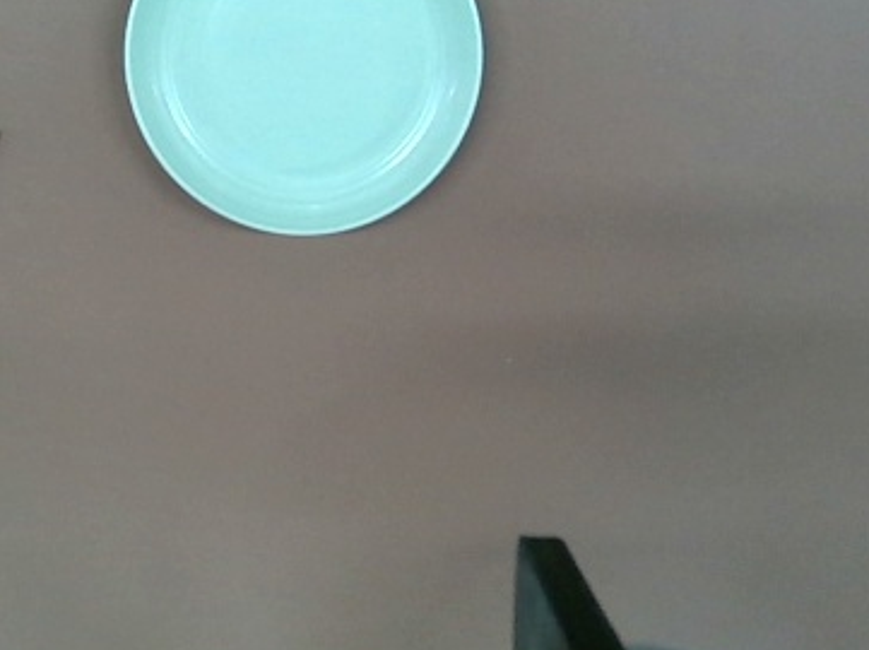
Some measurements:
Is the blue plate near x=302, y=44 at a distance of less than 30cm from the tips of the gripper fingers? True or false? False.
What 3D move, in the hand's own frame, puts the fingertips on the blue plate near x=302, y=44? 0.9cm to the right, then 11.5cm up, then 38.8cm forward.
